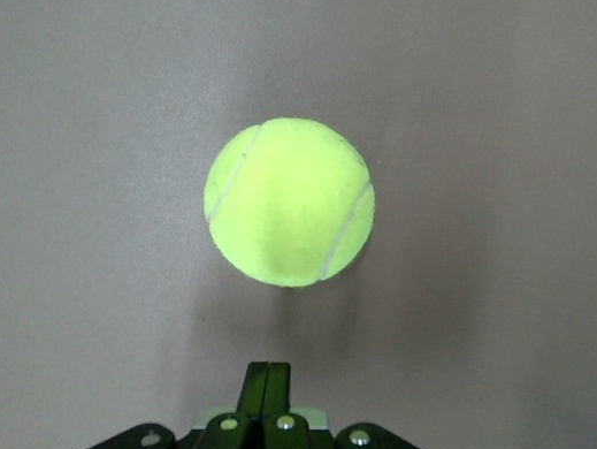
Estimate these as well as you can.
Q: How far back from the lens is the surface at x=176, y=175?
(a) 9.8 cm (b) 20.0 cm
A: (b) 20.0 cm
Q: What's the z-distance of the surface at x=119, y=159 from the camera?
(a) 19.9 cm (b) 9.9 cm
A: (a) 19.9 cm
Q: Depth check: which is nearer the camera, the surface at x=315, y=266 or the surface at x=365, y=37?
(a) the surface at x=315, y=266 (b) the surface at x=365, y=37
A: (a) the surface at x=315, y=266
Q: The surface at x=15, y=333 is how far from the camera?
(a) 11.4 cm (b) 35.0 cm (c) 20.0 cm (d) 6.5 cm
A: (c) 20.0 cm
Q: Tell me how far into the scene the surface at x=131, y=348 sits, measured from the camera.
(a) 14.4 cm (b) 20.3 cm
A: (b) 20.3 cm
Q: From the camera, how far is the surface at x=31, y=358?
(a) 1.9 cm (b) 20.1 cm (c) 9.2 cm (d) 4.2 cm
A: (b) 20.1 cm
